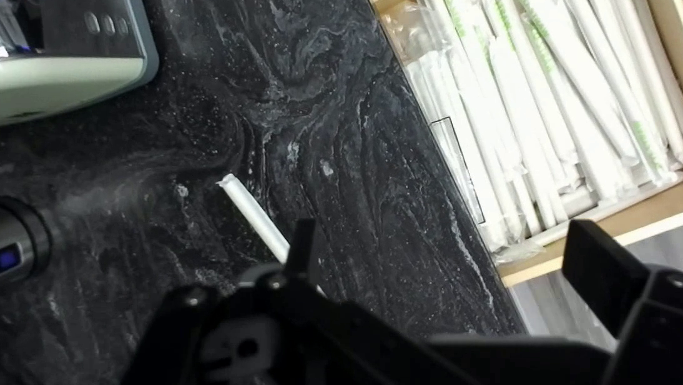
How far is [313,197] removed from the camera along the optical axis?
0.456m

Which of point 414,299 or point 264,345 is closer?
point 264,345

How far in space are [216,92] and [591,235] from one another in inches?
15.23

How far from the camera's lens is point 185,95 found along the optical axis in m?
0.461

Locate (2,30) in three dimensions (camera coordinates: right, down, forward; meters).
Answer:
(-0.246, -0.118, 0.338)

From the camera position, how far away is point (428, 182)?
427 millimetres

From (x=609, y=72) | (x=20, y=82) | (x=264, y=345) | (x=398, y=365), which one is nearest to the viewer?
(x=398, y=365)

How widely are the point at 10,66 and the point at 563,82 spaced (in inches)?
19.78

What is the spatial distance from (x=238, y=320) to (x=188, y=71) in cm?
39.4

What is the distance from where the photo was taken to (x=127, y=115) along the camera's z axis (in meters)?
0.481

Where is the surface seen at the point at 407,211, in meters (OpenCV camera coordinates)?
(0.063, 0.018, 0.439)

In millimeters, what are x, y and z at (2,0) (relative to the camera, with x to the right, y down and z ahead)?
(-247, -140, 339)

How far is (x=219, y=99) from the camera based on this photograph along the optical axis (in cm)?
45.3

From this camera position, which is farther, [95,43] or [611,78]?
[611,78]

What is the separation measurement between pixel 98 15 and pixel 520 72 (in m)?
0.418

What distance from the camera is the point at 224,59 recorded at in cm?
44.2

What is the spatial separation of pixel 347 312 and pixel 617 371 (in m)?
0.049

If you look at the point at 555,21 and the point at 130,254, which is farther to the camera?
the point at 130,254

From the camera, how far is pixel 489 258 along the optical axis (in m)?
0.436

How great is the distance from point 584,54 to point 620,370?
0.474 m

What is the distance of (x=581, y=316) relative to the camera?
130.1 cm

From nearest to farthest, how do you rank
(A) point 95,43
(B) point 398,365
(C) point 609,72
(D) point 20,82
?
(B) point 398,365 → (D) point 20,82 → (A) point 95,43 → (C) point 609,72

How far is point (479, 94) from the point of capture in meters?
0.495
